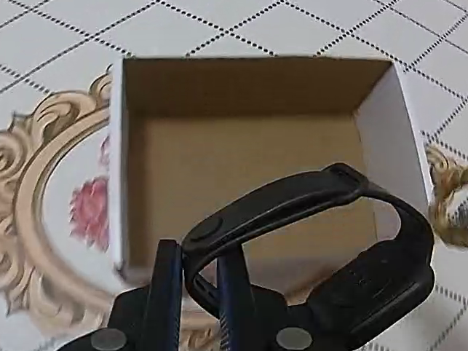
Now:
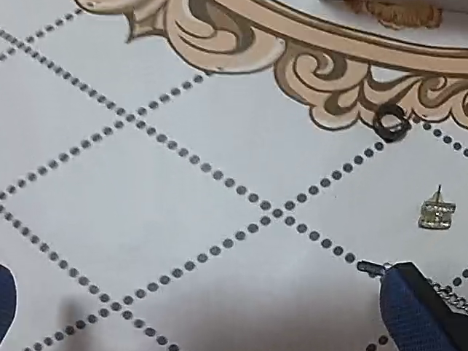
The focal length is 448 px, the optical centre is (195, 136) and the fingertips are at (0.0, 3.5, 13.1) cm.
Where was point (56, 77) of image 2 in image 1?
out of view
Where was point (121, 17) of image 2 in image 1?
[1, 296]
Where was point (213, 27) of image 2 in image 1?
[58, 306]
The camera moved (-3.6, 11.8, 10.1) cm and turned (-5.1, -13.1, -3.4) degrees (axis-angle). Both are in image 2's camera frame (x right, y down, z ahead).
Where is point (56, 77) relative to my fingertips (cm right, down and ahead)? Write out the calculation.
Same point in image 1: out of view, so can't triangulate
Estimated depth ≈ 16.8 cm
Right of the camera ≈ -5.4 cm
Down from the camera ≈ -2.3 cm
Offset = (right, down, depth) - fingertips = (-5.4, -2.3, 16.8) - (0.0, 3.5, 13.1) = (-5.4, -5.8, 3.7) cm
Would closing now pinch that exact spot? no
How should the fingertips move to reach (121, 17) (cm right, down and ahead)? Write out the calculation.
Same point in image 1: (1, 296)
Lens distortion: too large to triangulate
Estimated depth ≈ 17.4 cm
Right of the camera ≈ -3.0 cm
Down from the camera ≈ -4.8 cm
Offset = (right, down, depth) - fingertips = (-3.0, -4.8, 17.4) - (0.0, 3.5, 13.1) = (-3.0, -8.3, 4.3) cm
Would closing now pinch that exact spot? no
